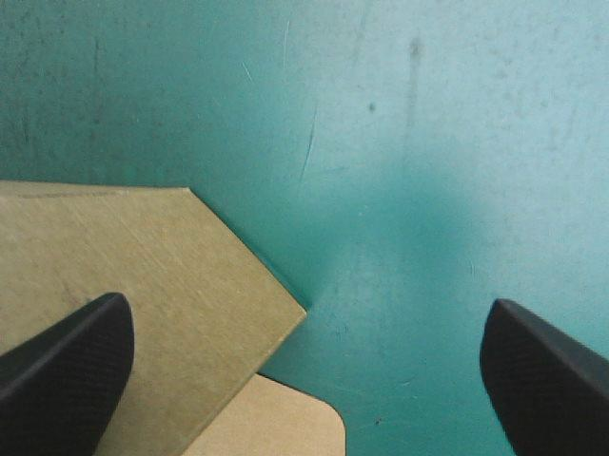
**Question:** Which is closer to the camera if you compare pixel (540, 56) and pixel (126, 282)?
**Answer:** pixel (126, 282)

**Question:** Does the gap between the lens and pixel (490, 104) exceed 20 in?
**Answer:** No

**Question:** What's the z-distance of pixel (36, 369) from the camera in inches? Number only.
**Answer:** 3.3

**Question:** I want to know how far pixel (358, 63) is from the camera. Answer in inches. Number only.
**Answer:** 10.1

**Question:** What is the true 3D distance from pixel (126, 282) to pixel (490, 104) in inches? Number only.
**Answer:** 7.6

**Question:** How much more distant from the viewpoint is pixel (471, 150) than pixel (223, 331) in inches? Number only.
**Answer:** 2.4

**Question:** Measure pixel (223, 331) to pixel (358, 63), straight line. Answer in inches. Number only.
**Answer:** 6.2

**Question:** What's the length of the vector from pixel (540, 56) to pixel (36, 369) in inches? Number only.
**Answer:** 9.7

